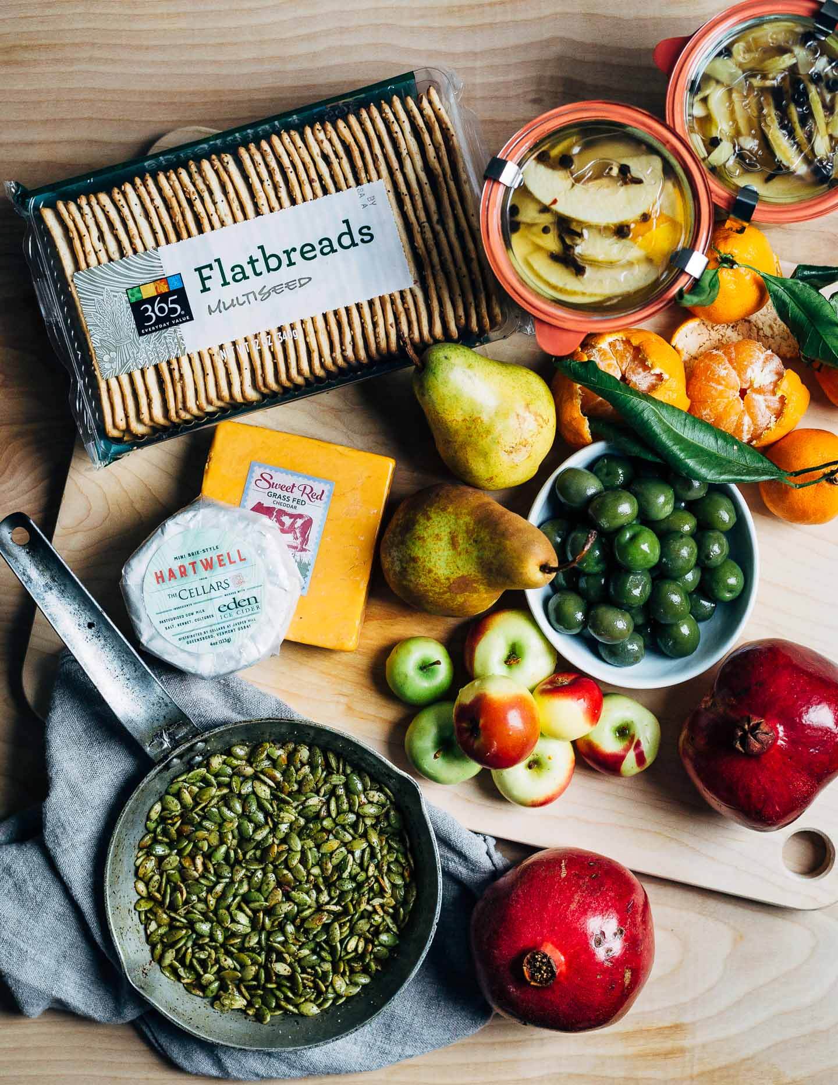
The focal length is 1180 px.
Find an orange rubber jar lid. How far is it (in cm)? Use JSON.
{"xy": [619, 197], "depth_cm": 52.1}
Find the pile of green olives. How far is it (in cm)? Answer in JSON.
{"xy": [639, 558], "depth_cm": 53.3}
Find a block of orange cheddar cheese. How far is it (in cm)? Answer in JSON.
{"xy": [310, 518], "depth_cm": 57.4}
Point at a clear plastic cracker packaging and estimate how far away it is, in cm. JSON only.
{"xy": [262, 259], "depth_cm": 56.1}
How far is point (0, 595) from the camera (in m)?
0.616
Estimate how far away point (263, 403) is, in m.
0.579
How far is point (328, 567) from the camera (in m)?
0.571
